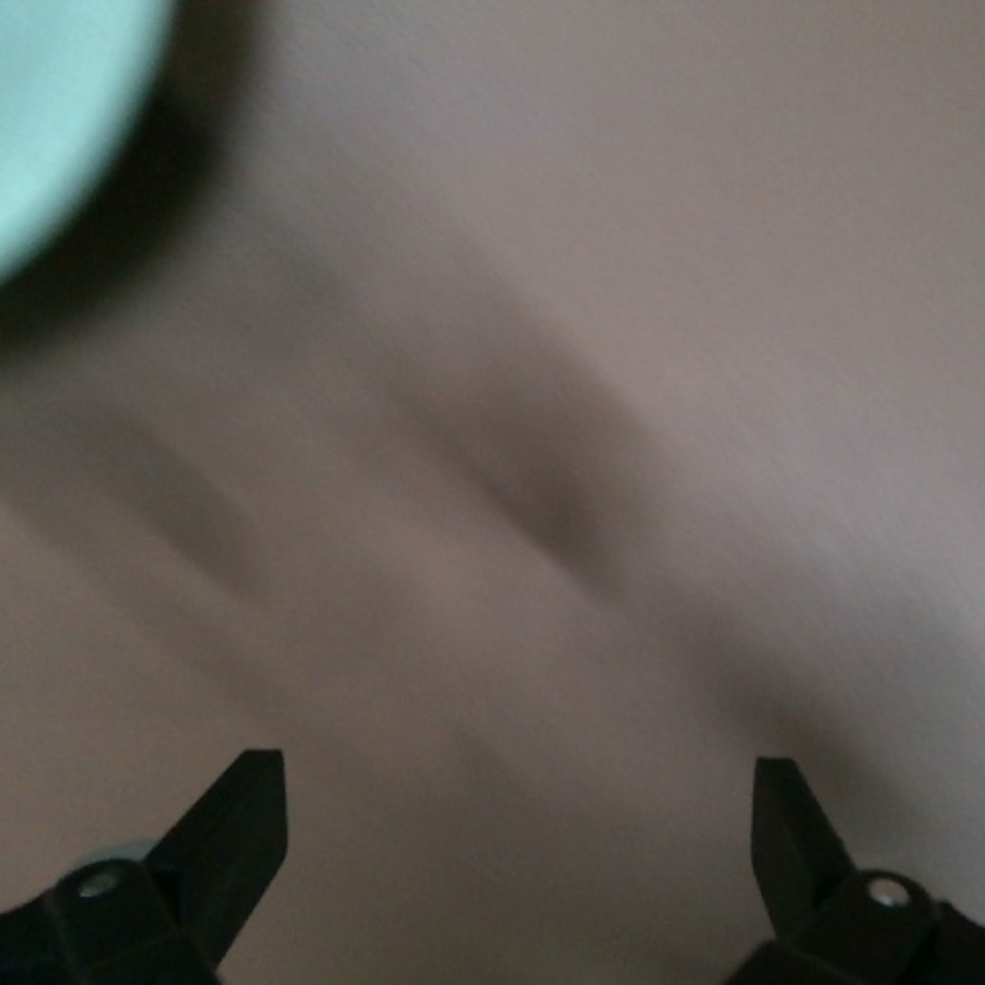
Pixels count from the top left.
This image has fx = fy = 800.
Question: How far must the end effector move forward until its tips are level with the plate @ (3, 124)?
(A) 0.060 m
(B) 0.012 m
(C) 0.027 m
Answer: (B) 0.012 m

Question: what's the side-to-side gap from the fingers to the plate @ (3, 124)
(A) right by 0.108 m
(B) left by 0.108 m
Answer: (B) left by 0.108 m

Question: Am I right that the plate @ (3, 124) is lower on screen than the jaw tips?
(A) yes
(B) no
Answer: (B) no

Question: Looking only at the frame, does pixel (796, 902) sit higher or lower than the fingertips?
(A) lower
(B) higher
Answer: (A) lower

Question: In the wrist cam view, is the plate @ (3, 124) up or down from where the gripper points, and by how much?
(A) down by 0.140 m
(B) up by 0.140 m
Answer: (B) up by 0.140 m

